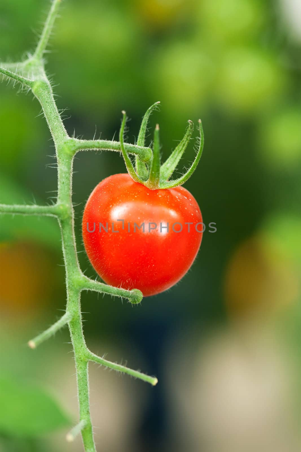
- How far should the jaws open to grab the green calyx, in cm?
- 2.1 centimeters
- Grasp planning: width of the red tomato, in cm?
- 2.9 centimeters
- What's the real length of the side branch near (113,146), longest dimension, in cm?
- 1.7 centimeters
